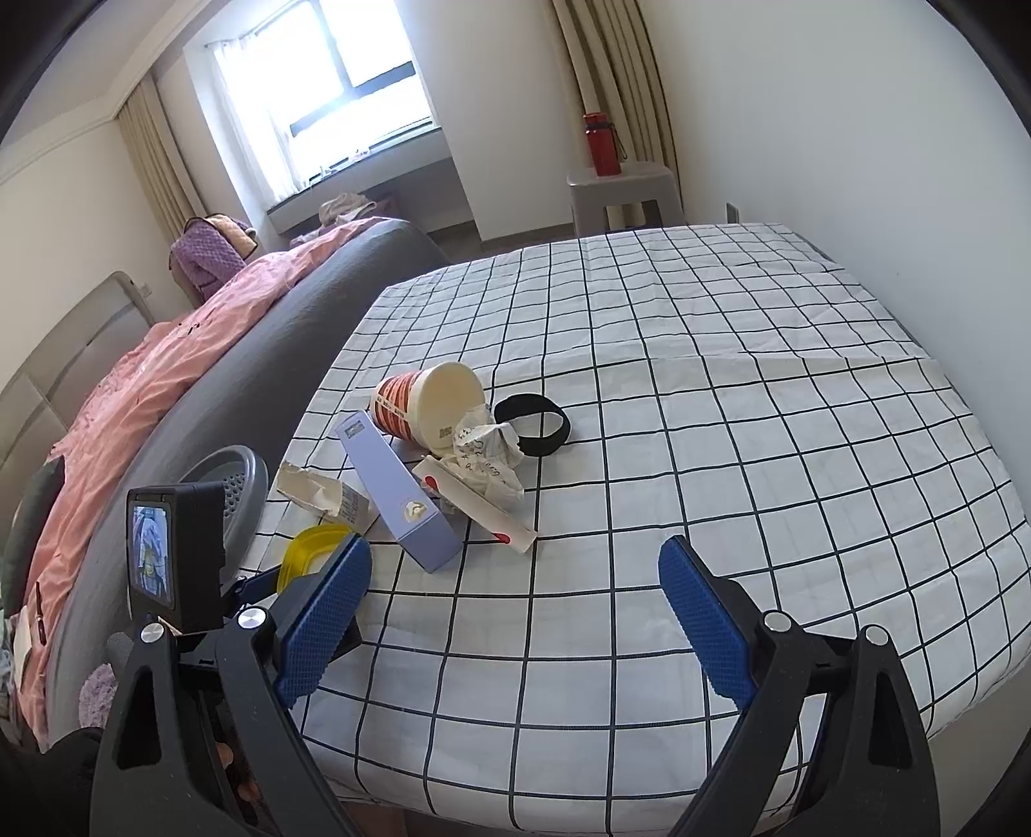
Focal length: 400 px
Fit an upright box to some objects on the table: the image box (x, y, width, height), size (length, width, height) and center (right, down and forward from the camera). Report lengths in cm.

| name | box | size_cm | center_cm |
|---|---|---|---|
| purple cardboard box | [335, 412, 128, 160] | [14.4, 3.2, 4.1] | [-8.9, 4.8, 27.3] |
| white red small box | [412, 456, 125, 97] | [7.2, 1.5, 4.6] | [-2.4, 5.5, 23.5] |
| crumpled white plastic wrapper | [441, 404, 84, 103] | [7.5, 4.7, 5.2] | [-2.1, 2.7, 26.0] |

